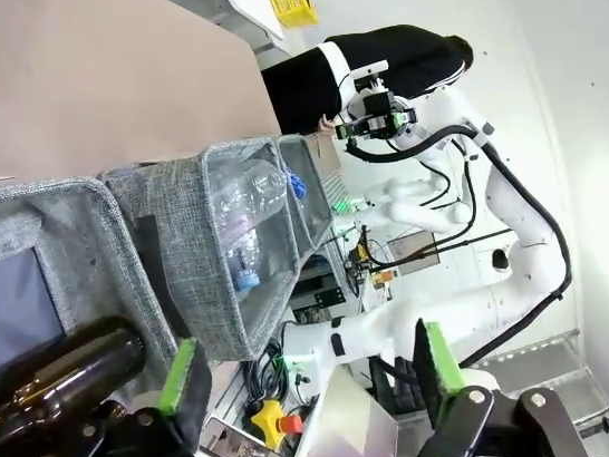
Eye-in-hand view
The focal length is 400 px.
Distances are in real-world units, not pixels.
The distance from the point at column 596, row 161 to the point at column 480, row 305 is 105.5 inches.
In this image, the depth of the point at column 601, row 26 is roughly 73.1 inches.
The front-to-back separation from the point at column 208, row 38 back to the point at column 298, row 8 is 46.9 inches.
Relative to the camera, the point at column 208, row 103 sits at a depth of 26.6 inches.
